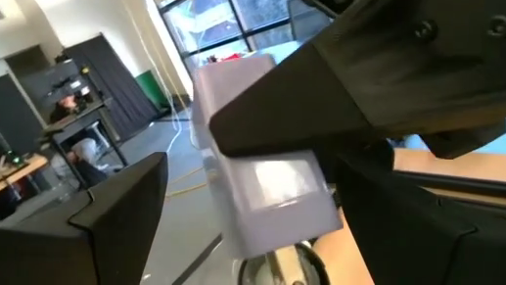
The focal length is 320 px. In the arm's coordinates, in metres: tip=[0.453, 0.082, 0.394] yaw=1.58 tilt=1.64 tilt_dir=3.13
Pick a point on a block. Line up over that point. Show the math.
Block: at (269, 181)
Spot straight below the gripper: (250, 167)
Offset right in the picture ≈ 0.005 m
Offset up in the picture ≈ -0.017 m
Picture right, in the arm's axes = (cos(yaw), sin(yaw)) = (cos(1.58), sin(1.58)) = (-0.009, 1.000)
Picture up, in the arm's axes = (-sin(yaw), cos(yaw)) = (-1.000, -0.009)
Move = offset right × picture right + offset up × picture up = 0.005 × (-0.009, 1.000) + (-0.017) × (-1.000, -0.009) = (0.017, 0.005) m
Goal = tip + move = (0.453, 0.082) + (0.017, 0.005) = (0.470, 0.087) m
Distance to move = √(0.017² + 0.005²) = 0.018 m
Lined up before moving (within 0.02 m)? 0.018 < 0.02, so yes
